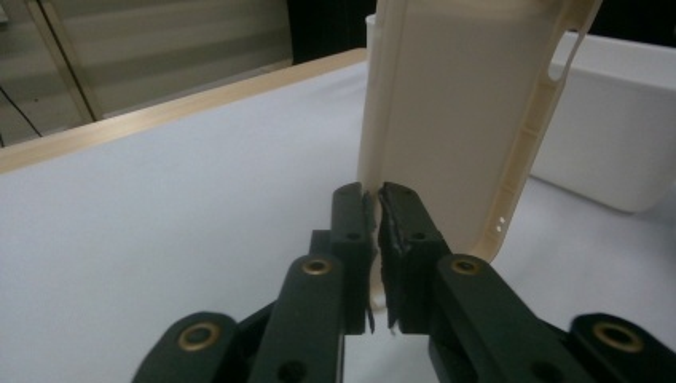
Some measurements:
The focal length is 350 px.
**Report the depth value at point (282, 75). In millimeters, please. Roughly is fine.**
521

**What is the direct line distance between point (231, 241) and point (282, 75), in millimeters? Roughly is fine.**
358

**What's the z-distance of point (115, 136) from the camera, in millimeters? Roughly is fine.**
373

